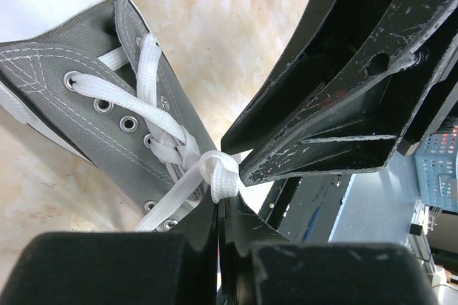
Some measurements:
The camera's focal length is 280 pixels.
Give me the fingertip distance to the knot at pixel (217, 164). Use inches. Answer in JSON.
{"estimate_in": 1.1}
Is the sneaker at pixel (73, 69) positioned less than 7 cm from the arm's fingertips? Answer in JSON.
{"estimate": false}
